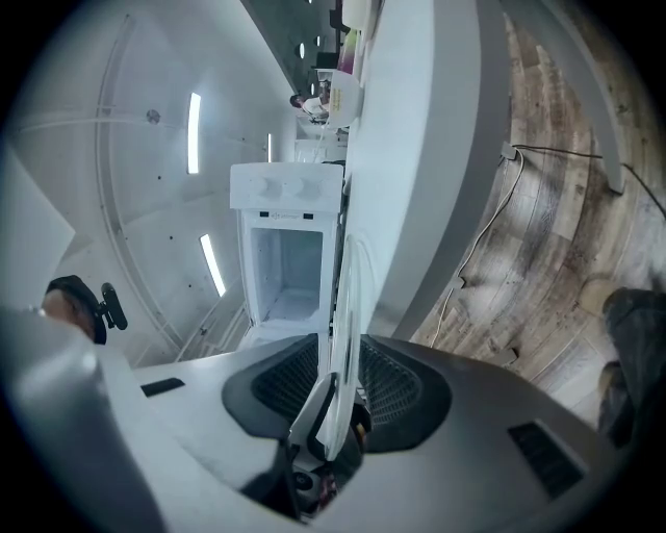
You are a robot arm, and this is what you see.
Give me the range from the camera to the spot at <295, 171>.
27.5 centimeters.
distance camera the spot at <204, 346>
231.1 centimeters.
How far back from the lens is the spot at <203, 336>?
243.0 centimeters.
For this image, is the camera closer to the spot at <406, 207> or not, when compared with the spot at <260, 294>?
Yes.
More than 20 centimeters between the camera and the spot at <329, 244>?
Yes.
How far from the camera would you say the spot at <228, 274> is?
374.2 centimeters.
